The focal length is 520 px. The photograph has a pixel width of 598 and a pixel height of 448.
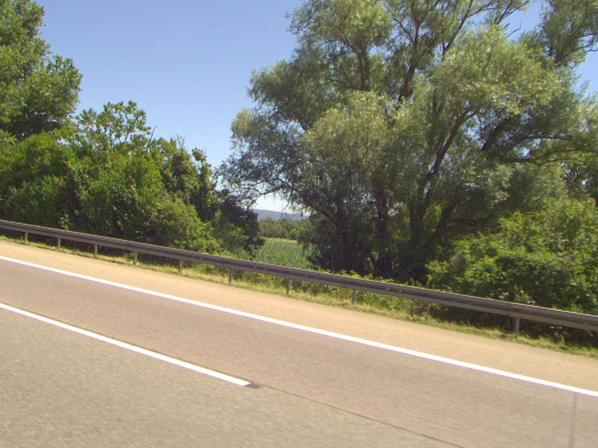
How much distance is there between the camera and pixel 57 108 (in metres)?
41.8

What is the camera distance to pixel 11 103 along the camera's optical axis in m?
38.8

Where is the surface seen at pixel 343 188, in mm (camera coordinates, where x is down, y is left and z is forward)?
(-1901, -2433, 29369)

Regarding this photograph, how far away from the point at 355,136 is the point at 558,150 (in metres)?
8.57

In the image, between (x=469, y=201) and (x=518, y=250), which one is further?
(x=469, y=201)

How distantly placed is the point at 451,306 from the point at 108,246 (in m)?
11.6

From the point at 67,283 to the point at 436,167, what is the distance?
17.6 metres

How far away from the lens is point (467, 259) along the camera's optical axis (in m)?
15.2

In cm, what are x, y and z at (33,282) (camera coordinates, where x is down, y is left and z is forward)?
(114, 538, 1004)

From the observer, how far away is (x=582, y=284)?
518 inches

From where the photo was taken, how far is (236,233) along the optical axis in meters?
20.1

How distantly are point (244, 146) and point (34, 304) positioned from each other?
73.6 ft

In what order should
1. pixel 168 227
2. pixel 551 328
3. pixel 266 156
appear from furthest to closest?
pixel 266 156 > pixel 168 227 > pixel 551 328

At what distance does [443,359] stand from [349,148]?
1116 centimetres

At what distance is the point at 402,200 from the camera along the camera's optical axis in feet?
76.0

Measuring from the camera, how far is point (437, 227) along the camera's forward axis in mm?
23629

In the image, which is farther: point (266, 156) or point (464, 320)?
point (266, 156)

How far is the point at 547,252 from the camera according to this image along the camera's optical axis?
52.6 feet

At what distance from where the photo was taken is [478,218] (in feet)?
75.5

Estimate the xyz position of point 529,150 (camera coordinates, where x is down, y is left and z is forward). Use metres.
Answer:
(-2.95, -9.63, 22.87)

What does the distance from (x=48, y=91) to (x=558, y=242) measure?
4184cm

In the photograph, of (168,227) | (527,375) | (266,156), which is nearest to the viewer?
(527,375)

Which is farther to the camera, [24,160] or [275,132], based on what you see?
[275,132]
